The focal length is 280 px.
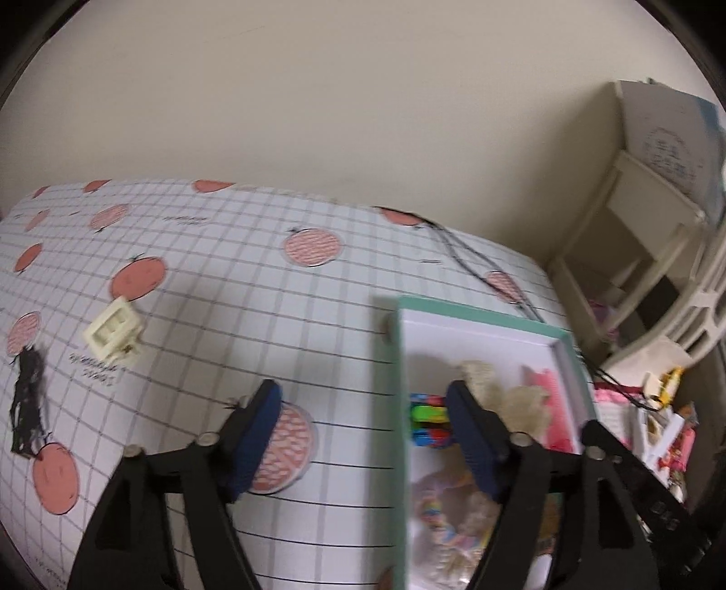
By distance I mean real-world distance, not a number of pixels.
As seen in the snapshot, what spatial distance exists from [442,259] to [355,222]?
0.12 metres

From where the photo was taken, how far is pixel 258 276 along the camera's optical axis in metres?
0.26

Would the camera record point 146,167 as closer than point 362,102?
No

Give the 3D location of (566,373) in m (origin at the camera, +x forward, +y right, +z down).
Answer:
(0.265, 0.246, 0.074)

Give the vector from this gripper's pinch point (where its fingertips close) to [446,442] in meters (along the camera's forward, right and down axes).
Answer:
(0.035, 0.056, 0.052)

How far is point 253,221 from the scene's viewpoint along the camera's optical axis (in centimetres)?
31.4

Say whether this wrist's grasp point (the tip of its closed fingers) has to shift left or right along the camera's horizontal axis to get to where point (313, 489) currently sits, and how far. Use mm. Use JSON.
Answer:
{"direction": "left", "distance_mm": 32}

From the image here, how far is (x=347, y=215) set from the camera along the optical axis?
36.3cm

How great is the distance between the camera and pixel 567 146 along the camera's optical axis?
0.31 metres

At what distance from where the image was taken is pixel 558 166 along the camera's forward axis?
0.34 m

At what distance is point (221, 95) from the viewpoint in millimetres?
286

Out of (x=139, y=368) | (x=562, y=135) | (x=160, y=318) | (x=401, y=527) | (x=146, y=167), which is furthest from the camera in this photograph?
(x=146, y=167)

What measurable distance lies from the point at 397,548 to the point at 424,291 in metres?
0.25

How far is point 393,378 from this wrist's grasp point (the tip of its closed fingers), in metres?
0.09

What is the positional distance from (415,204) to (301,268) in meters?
0.25

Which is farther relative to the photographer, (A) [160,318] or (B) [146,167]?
(B) [146,167]

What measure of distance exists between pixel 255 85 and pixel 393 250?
324 millimetres

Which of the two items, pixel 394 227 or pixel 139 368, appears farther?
pixel 394 227

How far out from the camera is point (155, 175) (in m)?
0.35

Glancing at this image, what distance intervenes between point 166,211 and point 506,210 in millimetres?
539

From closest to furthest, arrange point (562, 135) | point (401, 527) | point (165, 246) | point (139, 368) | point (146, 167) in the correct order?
point (401, 527) < point (139, 368) < point (165, 246) < point (562, 135) < point (146, 167)

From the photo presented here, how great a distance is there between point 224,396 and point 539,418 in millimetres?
208

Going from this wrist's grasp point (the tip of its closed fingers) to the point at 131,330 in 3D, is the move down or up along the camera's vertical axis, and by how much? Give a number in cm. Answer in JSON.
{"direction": "up", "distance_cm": 2.0}

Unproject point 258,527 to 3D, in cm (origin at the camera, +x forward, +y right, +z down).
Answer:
(12.8, -6.5, 13.6)

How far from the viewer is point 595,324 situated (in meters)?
0.34

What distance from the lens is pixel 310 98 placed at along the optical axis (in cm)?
30.6

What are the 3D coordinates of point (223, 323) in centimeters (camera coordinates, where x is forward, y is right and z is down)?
(21.7, -11.8, 1.0)
